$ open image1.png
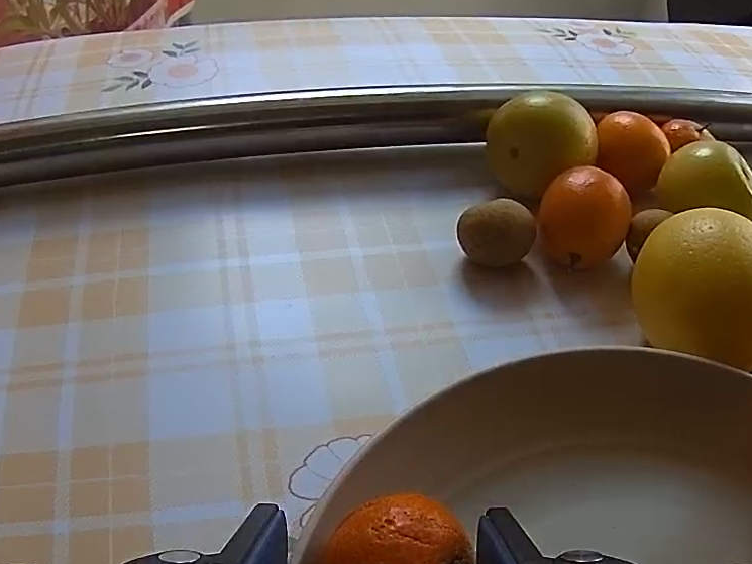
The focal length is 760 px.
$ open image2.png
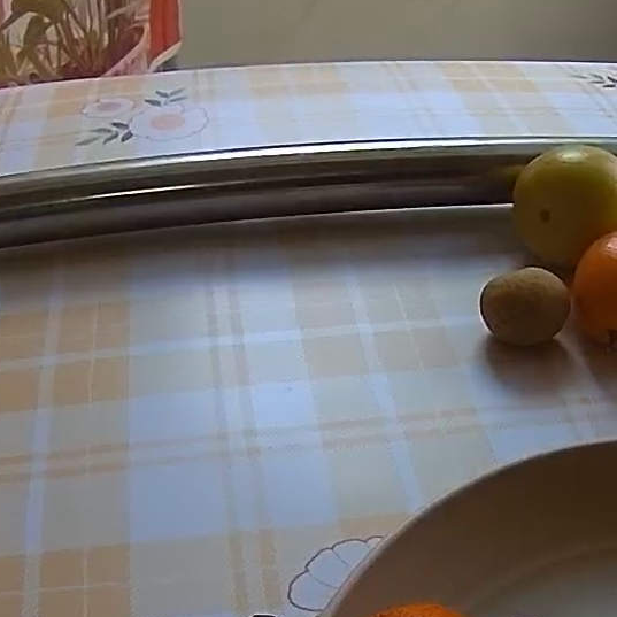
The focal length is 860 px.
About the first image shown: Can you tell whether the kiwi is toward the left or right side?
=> Right
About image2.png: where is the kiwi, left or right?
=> Right
